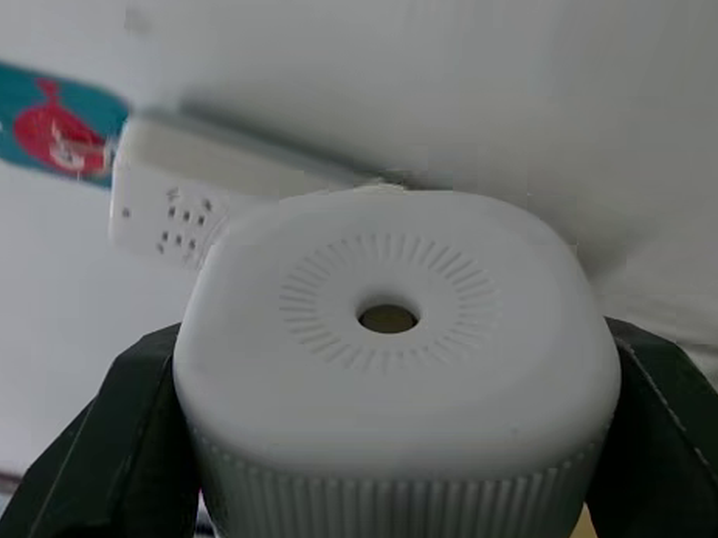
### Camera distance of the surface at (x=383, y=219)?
0.094 metres

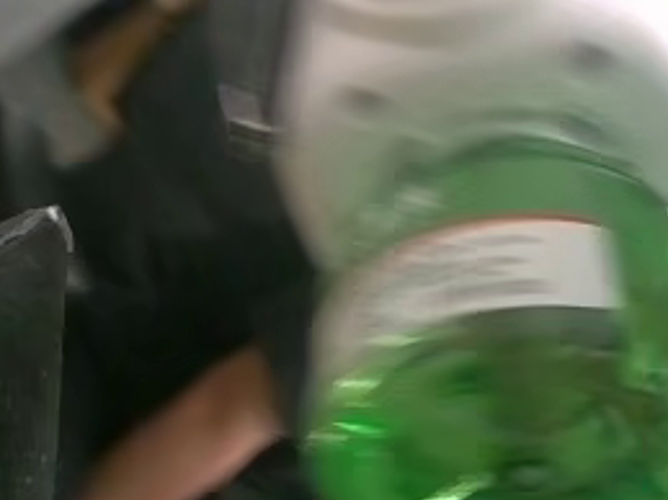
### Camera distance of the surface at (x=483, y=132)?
0.117 metres

